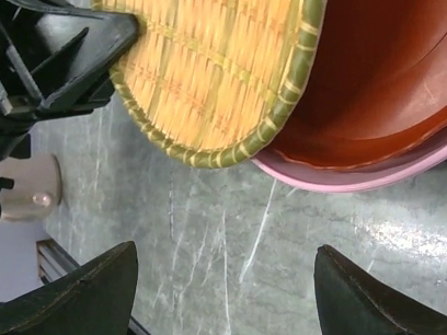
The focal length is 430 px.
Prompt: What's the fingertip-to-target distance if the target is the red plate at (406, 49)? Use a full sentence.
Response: The straight-line distance between the gripper tips and the red plate at (406, 49) is 0.108 metres.

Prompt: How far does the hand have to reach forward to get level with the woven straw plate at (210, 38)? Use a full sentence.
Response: To be level with the woven straw plate at (210, 38), the gripper must still advance 0.116 metres.

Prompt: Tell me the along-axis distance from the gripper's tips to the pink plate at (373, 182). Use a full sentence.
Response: Moving straight along its axis, the tool tip reaches the level of the pink plate at (373, 182) after 0.025 metres.

